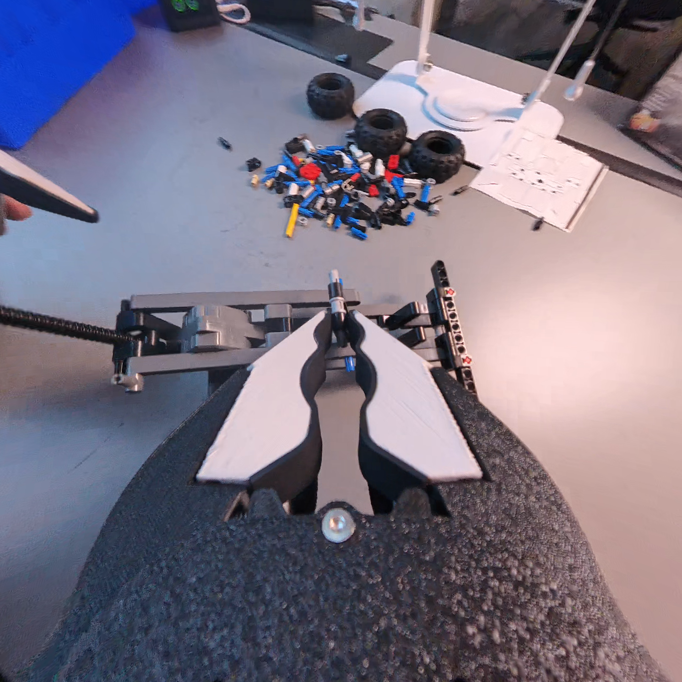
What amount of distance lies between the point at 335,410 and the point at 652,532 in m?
0.204

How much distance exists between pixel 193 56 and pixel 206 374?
456mm

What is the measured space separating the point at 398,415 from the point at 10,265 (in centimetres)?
33.1

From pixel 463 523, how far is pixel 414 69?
524mm

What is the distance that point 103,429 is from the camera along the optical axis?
18.2cm

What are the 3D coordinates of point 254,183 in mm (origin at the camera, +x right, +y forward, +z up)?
(-85, 280, 154)

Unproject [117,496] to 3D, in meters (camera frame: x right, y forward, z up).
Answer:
(-0.130, 0.167, -0.090)

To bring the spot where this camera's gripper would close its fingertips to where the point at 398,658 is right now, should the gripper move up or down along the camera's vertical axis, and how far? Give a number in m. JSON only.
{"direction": "down", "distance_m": 0.057}

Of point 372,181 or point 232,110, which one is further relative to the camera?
point 232,110

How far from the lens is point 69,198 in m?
0.140

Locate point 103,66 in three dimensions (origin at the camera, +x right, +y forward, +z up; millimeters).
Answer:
(-298, 359, 344)

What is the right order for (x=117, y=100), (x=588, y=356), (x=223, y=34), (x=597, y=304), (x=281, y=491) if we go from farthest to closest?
1. (x=223, y=34)
2. (x=117, y=100)
3. (x=597, y=304)
4. (x=588, y=356)
5. (x=281, y=491)

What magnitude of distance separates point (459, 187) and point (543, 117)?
7.20 inches

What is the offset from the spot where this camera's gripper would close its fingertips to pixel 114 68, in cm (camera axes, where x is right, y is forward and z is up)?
(-28.7, 21.0, 33.1)

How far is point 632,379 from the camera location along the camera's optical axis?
214 millimetres

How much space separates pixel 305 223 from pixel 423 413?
230 millimetres

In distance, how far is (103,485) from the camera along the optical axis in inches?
6.64

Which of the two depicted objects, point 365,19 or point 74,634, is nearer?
point 74,634

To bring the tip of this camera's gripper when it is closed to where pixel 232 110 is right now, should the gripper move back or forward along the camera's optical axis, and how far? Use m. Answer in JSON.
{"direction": "forward", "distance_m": 0.184}

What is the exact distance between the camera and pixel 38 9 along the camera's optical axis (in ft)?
0.911

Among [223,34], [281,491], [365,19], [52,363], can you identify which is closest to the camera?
[281,491]

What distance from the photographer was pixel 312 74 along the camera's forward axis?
1.241ft

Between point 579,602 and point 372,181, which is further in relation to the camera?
point 372,181

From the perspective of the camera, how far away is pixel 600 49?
1.520 m

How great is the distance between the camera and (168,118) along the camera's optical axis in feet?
1.064

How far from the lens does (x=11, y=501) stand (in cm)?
16.3

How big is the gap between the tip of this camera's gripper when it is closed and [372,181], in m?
0.196
